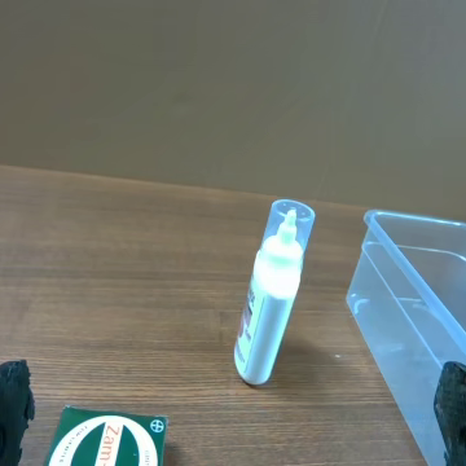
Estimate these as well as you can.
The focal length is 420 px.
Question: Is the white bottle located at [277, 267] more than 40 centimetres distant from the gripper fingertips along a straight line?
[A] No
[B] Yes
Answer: [A]

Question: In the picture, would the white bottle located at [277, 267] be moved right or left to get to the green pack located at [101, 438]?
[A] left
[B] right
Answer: [A]

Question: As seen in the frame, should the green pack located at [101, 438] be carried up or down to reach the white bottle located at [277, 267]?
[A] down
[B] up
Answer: [B]

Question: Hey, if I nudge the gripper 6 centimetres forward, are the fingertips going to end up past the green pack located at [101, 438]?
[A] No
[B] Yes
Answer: [A]

